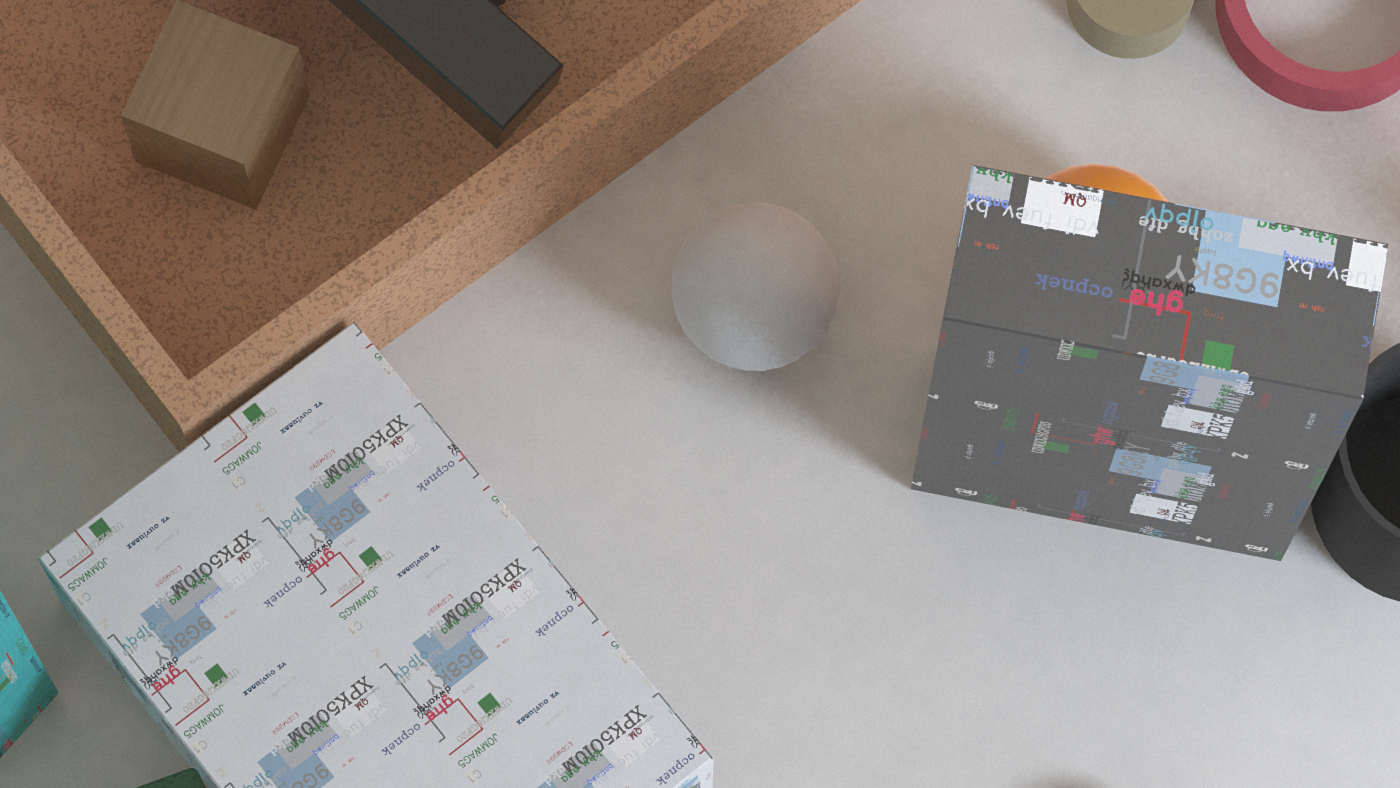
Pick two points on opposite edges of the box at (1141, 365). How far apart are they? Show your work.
Actual span ≈ 14.9 cm
Endpoints: (941, 327), (1358, 407)
Span in pixels = √((1358 - 941)² + (407 - 327)²) = 425 px
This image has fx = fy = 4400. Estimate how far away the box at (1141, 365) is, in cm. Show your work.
Distance = focal length · actual span / span in pixels = 4400 · 14.9 / 425 = 154.3 cm
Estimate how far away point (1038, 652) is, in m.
1.735
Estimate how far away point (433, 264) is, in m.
1.727
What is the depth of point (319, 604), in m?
1.671
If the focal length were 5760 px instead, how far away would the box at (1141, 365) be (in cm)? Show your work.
Distance = focal length · actual span / span in pixels = 5760 · 14.9 / 425 = 201.9 cm
